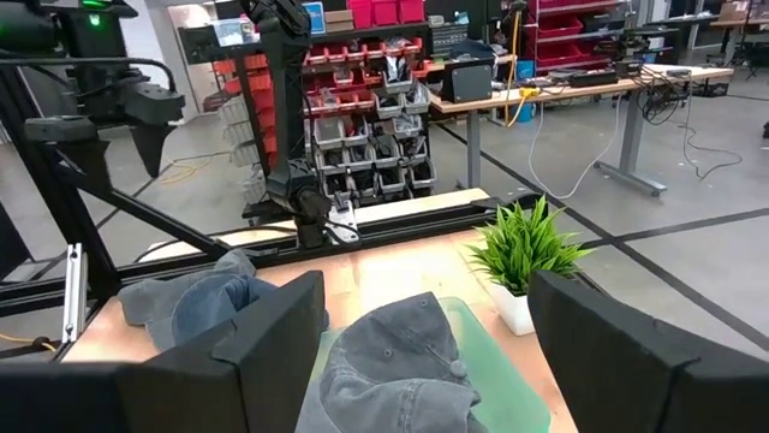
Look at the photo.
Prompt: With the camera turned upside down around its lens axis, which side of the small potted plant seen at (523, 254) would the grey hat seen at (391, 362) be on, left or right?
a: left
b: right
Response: b: right

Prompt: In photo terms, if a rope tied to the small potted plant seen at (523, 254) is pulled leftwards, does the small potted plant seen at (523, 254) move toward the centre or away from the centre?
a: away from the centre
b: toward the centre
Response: b: toward the centre

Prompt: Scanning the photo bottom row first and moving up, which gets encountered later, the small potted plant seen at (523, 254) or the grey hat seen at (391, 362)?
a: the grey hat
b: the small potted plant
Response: b: the small potted plant

